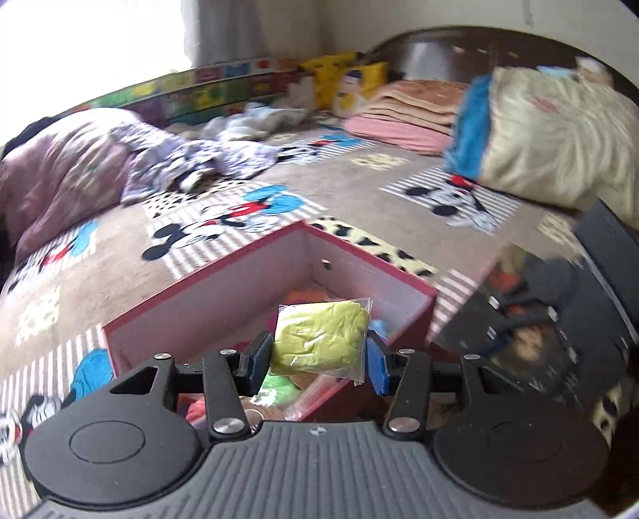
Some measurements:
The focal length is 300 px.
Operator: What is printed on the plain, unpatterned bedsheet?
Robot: The sheet isn't plain; it has cartoon mouse characters on it.
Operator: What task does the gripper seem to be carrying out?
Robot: It seems to be moving a small clear packet into or out of an open box on a bed.
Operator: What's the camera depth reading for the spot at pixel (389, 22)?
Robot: 1231mm
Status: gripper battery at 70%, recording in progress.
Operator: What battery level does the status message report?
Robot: 70%
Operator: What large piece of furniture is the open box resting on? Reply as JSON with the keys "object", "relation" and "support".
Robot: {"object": "open box", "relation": "on", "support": "bed"}
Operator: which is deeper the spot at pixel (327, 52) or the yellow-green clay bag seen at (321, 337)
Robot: the spot at pixel (327, 52)
